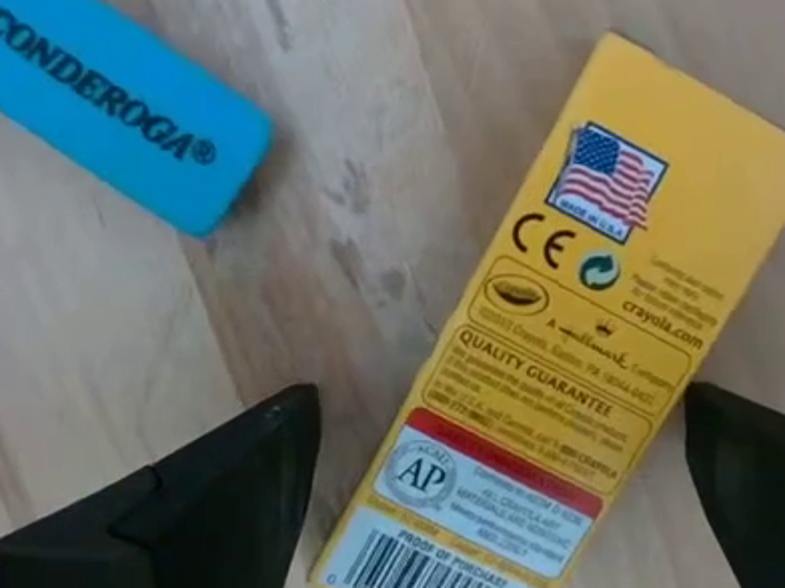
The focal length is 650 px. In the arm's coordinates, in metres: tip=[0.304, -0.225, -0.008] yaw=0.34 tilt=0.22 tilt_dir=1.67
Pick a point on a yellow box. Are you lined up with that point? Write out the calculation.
Yellow box: at (667, 179)
Spot straight below the gripper: (496, 405)
Error right in the image ~ 0.023 m
Error up in the image ~ 0.038 m
Image right, in the arm's axes = (cos(yaw), sin(yaw)) = (cos(0.34), sin(0.34)) = (0.943, 0.333)
Image up, in the arm's axes = (-sin(yaw), cos(yaw)) = (-0.333, 0.943)
Move = error right * image right + error up * image up = 0.023 * (0.943, 0.333) + 0.038 * (-0.333, 0.943) = (0.009, 0.043) m
Target = tip + move = (0.304, -0.225) + (0.009, 0.043) = (0.313, -0.182) m
Distance to move = sqrt(0.009**2 + 0.043**2) = 0.044 m
Lined up (within 0.02 m)? 0.044 >= 0.02, so no
